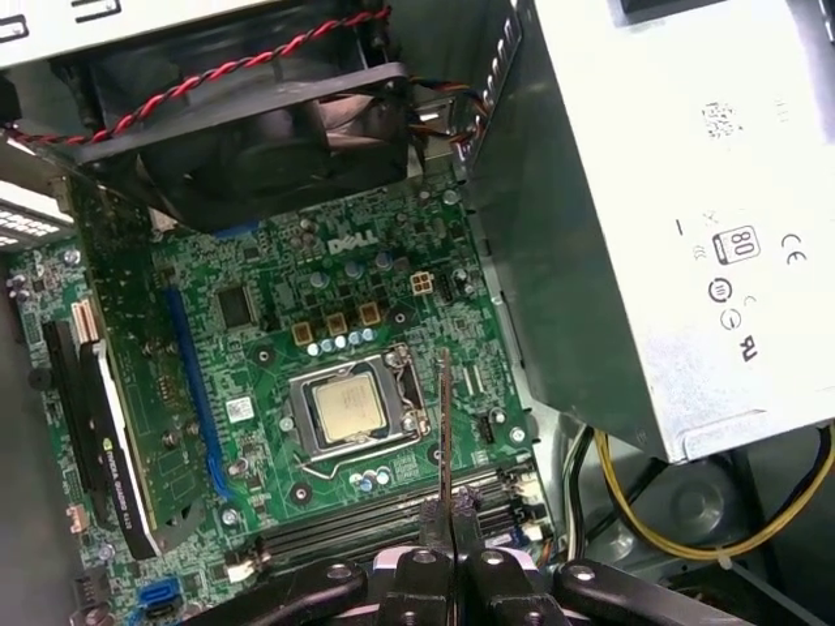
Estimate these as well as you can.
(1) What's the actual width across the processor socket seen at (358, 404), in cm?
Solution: 4.5 cm
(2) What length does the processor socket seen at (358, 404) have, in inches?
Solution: 2.7 in
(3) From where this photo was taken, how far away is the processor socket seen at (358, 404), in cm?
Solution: 27.0 cm
